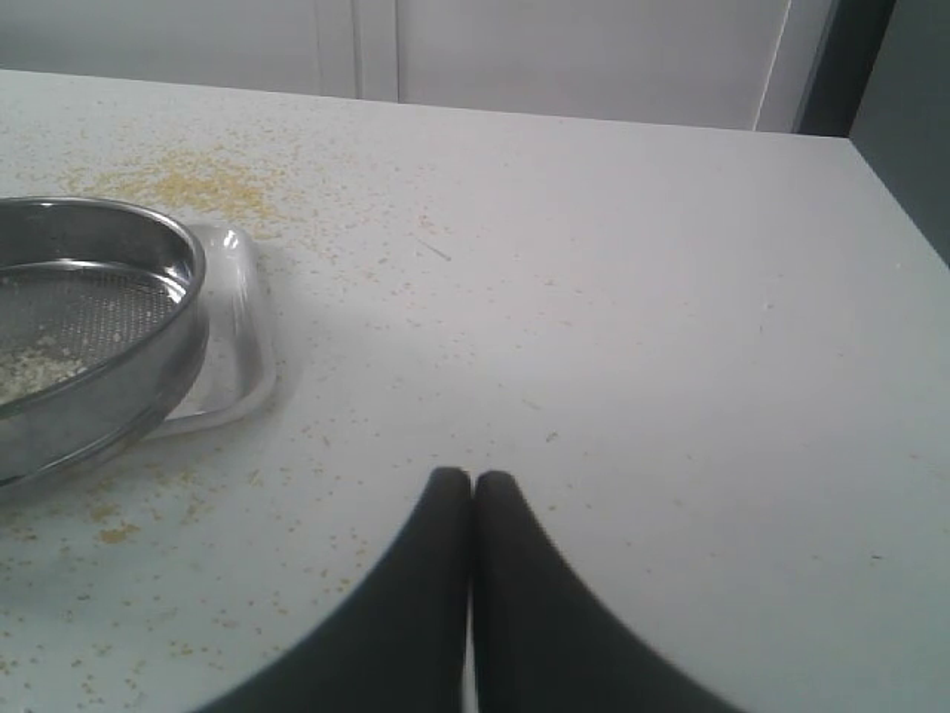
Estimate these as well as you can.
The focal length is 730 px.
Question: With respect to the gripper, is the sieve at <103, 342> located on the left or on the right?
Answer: My answer: left.

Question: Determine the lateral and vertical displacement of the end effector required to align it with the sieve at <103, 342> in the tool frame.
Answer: Shift 190 mm left and 71 mm down.

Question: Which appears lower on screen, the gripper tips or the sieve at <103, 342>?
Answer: The gripper tips are lower in the photo.

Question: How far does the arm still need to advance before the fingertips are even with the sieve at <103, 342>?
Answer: 259 mm along the approach axis.

